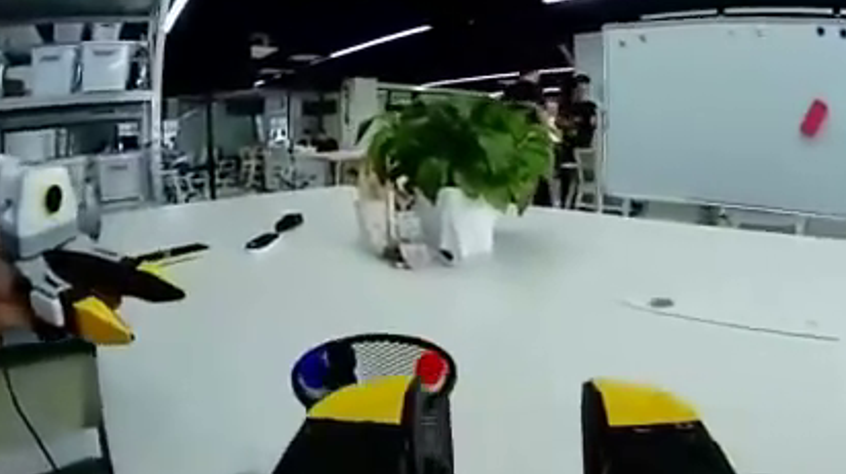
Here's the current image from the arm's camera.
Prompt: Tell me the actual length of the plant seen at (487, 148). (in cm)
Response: 35.3 centimetres

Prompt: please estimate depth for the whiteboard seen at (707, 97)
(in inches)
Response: 48.0 inches

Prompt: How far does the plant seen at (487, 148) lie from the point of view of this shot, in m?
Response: 0.709 metres

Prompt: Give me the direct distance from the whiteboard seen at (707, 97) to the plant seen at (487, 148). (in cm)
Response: 89.1 centimetres

